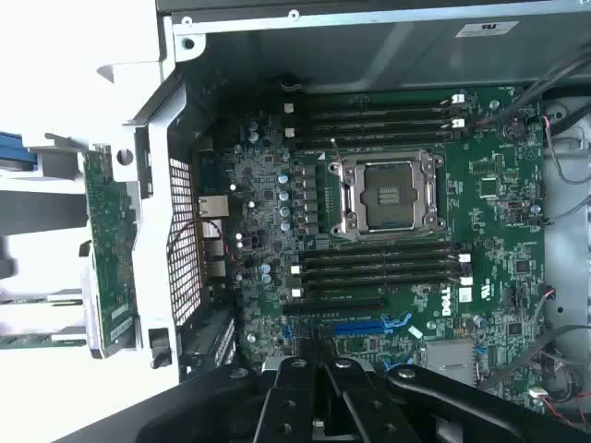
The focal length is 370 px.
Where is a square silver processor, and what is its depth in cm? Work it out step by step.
Pixel: (389, 202)
Endpoints: (340, 198), (435, 193)
Apparent size = sqrt((435 - 340)^2 + (198 - 193)^2) = 95 px
Actual size: about 8.4 cm
Depth = focal length * actual size / apparent size = 370 * 8.4 / 95 = 32.7 cm
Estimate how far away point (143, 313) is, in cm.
17.7
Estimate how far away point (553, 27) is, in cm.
21.3
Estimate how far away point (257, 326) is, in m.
0.33
